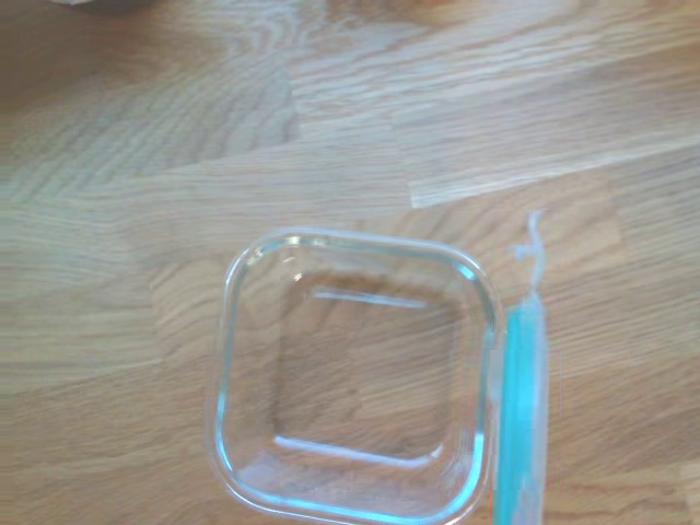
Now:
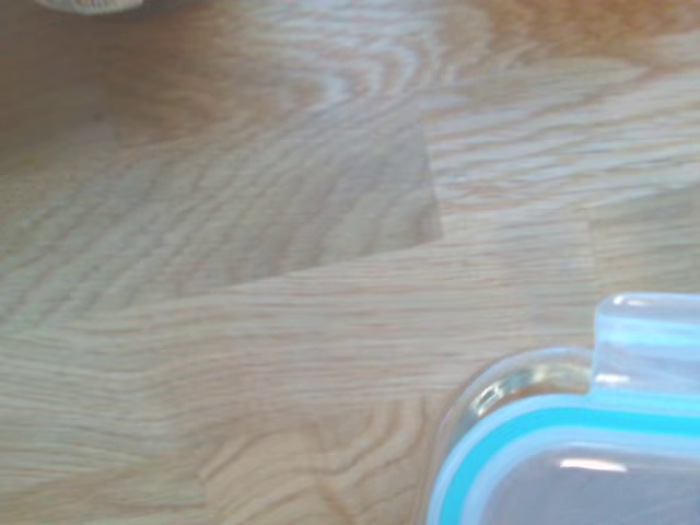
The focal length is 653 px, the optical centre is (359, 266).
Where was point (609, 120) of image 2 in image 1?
[404, 61]
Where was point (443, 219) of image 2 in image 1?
[301, 126]
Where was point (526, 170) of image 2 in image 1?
[352, 93]
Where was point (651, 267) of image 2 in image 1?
[434, 153]
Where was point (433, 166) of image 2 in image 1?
[294, 93]
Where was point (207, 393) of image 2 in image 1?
[154, 236]
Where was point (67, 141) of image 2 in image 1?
[76, 85]
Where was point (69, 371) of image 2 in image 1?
[73, 222]
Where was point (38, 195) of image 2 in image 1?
[59, 117]
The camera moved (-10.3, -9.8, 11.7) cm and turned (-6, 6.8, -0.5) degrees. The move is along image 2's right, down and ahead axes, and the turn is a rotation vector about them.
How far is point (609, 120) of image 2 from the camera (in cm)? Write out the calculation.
Match in image 1: (404, 61)
Lens distortion: small
Without the rotation = (404, 61) rotated by (6, -6.8, 0.5) degrees = (329, -17)
Disparity in x = 329 - 609 = -280 px
Pixels from centre = 329 - 359 = -30 px
Depth = (focal length · move right - pixels from centre · move ahead) / disparity = (653 · (-10.3) - (-30) · 11.7) / (-280) = (-6725.9 - (-351)) / (-280) = -6374.9 / (-280) = 22.8 cm
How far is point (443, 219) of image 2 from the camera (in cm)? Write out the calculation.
Match in image 1: (301, 126)
Lens distortion: small
Without the rotation = (301, 126) rotated by (6, -6.8, 0.5) degrees = (220, 48)
Disparity in x = 220 - 443 = -223 px
Pixels from centre = 220 - 359 = -139 px
Depth = (focal length · move right - pixels from centre · move ahead) / disparity = (653 · (-10.3) - (-139) · 11.7) / (-223) = (-6725.9 - (-1626.3)) / (-223) = -5099.6 / (-223) = 22.9 cm
